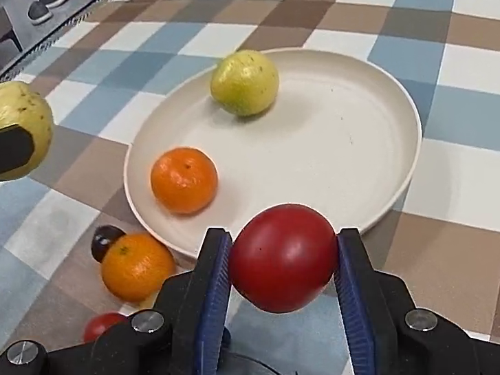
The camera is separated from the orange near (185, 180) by 24.5 centimetres.
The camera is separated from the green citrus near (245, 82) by 29.2 centimetres.
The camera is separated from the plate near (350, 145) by 28.2 centimetres.
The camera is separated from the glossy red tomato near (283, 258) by 10.9 centimetres.
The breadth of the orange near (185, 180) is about 4.1 centimetres.
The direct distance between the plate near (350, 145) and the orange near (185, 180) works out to 11.2 centimetres.
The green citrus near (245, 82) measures 4.9 centimetres across.
